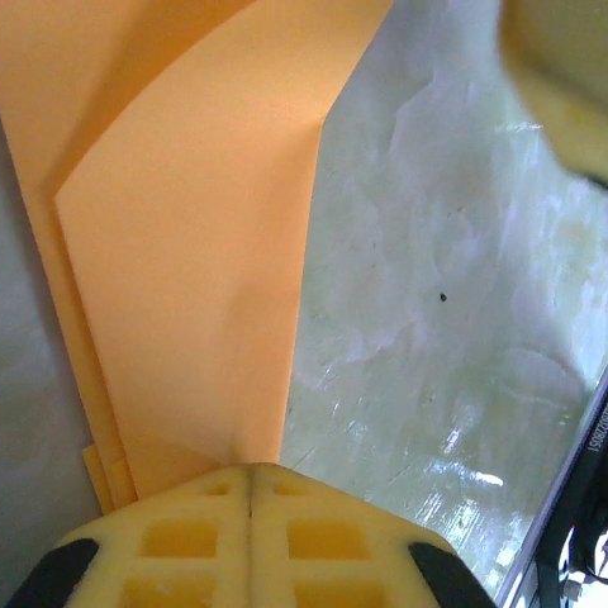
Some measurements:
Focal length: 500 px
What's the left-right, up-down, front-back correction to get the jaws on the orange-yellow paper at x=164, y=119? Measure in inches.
Move the gripper 0.5 in to the left, 2.4 in up and 0.2 in forward.
